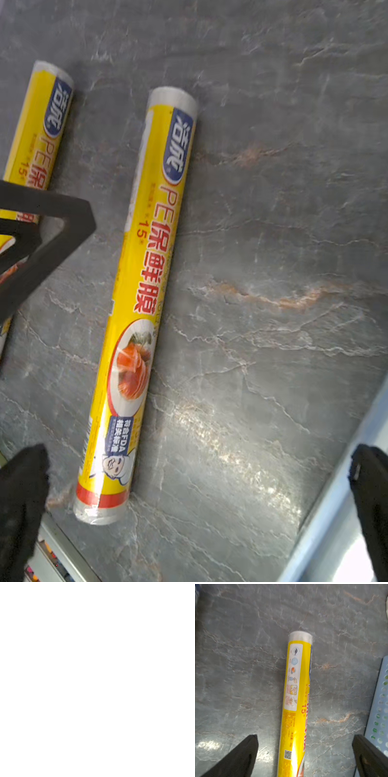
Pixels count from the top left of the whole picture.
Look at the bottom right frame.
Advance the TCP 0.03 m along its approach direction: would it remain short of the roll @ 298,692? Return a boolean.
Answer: True
